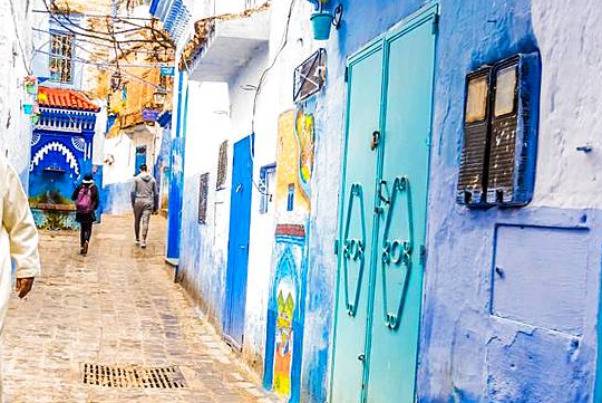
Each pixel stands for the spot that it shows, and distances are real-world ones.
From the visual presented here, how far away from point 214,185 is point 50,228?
583 inches

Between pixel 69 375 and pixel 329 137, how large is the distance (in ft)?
10.0

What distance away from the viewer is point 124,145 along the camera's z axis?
38.9 meters

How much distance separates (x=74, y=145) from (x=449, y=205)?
2405 centimetres

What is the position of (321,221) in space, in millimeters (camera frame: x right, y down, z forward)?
(146, 149, 6201)

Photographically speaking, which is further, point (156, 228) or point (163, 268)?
point (156, 228)

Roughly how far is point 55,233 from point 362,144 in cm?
1921

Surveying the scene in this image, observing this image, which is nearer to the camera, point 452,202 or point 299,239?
point 452,202

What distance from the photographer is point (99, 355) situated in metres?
8.19

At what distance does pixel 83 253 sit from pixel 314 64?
38.6 feet

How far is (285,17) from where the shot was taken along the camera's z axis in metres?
8.12

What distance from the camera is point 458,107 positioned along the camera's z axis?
13.4ft

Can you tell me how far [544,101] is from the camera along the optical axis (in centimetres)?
339

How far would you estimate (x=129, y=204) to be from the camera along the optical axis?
127ft

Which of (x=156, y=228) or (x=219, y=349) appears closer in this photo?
(x=219, y=349)

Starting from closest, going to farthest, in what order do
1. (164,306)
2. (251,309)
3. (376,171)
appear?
(376,171), (251,309), (164,306)

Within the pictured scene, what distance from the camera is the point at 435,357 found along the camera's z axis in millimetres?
4126

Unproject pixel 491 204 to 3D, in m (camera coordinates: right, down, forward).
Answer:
(0.80, 0.02, 3.68)

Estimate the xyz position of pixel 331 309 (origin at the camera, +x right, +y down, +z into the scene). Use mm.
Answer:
(207, 741, 5789)

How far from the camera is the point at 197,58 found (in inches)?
403

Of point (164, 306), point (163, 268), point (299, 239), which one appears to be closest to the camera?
point (299, 239)

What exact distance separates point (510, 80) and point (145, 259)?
15250 millimetres

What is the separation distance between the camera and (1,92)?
1186 cm
